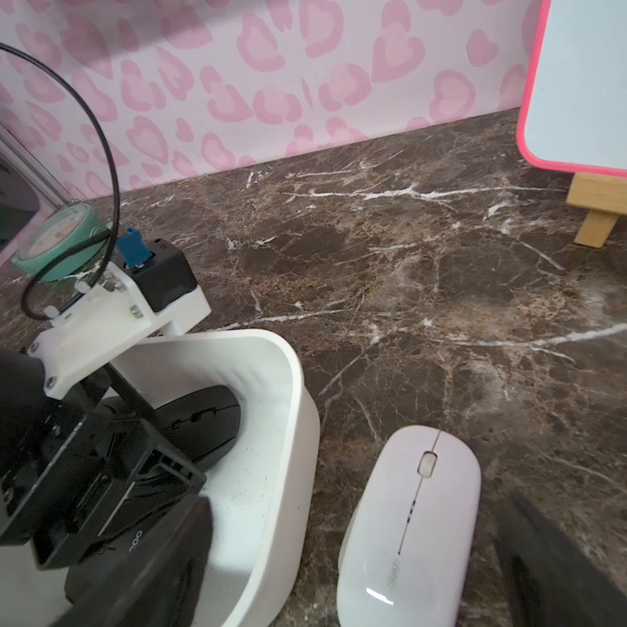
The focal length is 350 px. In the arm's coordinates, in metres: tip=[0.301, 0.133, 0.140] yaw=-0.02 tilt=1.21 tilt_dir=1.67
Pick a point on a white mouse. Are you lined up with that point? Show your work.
White mouse: pixel (408, 536)
Going straight down, the gripper lands at: (412, 574)
Error right in the picture ≈ 0.001 m
Error up in the picture ≈ 0.014 m
Picture right, in the arm's axes = (cos(yaw), sin(yaw)) = (cos(-0.02), sin(-0.02)) = (1.000, -0.020)
Picture up, in the arm's axes = (-sin(yaw), cos(yaw)) = (0.020, 1.000)
Move = error right * picture right + error up * picture up = 0.001 * (1.000, -0.020) + 0.014 * (0.020, 1.000) = (0.001, 0.014) m
Target = tip + move = (0.301, 0.133) + (0.001, 0.014) = (0.302, 0.147) m
Length of the move = sqrt(0.001^2 + 0.014^2) = 0.014 m
Lined up (within 0.02 m)? 0.014 < 0.02, so yes
